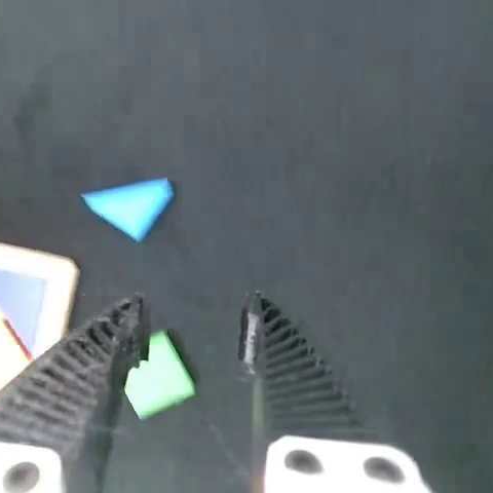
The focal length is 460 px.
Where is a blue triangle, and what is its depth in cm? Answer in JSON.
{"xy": [130, 203], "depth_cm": 25.2}
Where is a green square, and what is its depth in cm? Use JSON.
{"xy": [160, 381], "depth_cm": 26.1}
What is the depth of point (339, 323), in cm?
26.6
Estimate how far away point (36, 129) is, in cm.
25.6
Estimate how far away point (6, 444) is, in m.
0.076
